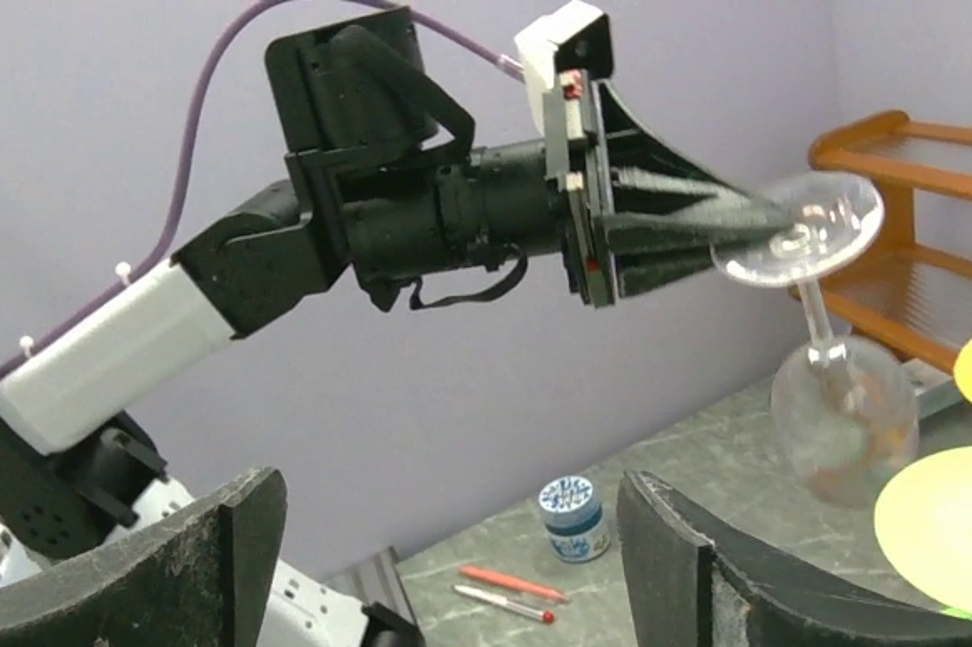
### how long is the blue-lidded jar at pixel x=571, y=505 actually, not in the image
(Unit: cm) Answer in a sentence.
I'd say 9.1cm.

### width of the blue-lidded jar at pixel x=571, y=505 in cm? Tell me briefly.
roughly 5.9cm

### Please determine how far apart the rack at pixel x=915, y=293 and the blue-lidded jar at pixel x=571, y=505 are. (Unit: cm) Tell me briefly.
Around 41.0cm, point to point.

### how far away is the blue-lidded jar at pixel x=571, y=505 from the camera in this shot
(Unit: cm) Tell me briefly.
75.3cm from the camera.

